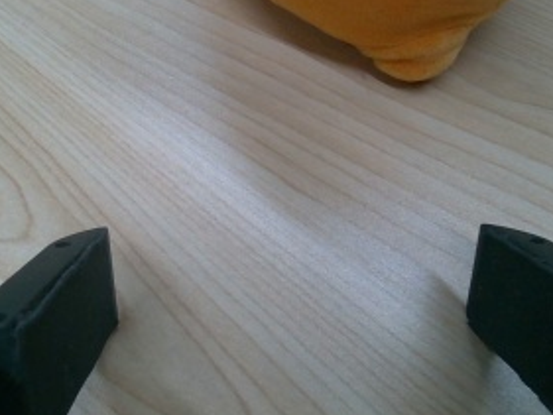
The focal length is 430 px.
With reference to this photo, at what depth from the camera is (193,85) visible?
0.446 feet

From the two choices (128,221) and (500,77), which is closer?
(128,221)

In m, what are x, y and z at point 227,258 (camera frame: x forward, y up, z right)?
(0.107, -0.013, -0.013)

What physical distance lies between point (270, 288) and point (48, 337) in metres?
0.055

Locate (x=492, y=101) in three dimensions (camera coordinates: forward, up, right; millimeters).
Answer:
(137, 33, 67)

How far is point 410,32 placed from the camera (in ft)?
0.393

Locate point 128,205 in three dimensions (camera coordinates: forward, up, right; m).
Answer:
(0.113, 0.001, -0.040)

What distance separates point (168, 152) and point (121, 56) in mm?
45

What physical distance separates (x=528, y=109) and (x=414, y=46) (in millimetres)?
43

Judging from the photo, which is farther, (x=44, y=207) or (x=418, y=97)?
(x=418, y=97)

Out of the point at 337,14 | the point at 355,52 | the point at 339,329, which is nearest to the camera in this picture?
the point at 339,329

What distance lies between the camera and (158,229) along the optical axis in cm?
11.1

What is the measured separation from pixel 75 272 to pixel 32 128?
0.078 meters

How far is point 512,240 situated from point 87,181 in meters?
0.103

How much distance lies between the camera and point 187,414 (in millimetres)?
89

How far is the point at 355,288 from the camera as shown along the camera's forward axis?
105 mm

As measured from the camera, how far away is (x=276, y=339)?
98 millimetres

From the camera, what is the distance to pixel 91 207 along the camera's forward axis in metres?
0.113

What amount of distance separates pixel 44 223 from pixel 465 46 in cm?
14.4

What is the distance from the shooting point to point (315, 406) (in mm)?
91

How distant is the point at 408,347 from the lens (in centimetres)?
9.8

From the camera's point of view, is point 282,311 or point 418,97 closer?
point 282,311

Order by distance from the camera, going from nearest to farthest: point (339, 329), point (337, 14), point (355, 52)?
point (339, 329), point (337, 14), point (355, 52)
